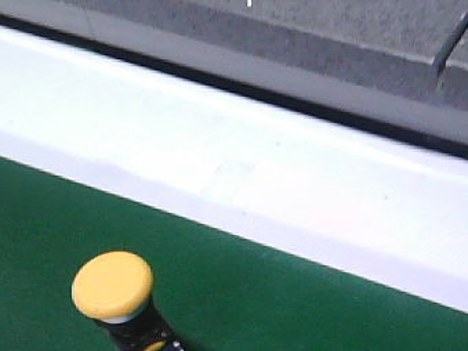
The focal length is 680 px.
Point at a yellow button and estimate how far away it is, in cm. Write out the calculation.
Position in the image: (112, 285)
Endpoints: (72, 286), (151, 286)
Apparent size = 151 − 72 = 79 px
True size ≈ 3.7 cm
Depth = focal length × true size / apparent size = 680 × 3.7 / 79 = 31.8 cm
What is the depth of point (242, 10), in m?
0.55
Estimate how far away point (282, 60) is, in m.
0.56
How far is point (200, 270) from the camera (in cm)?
41.7
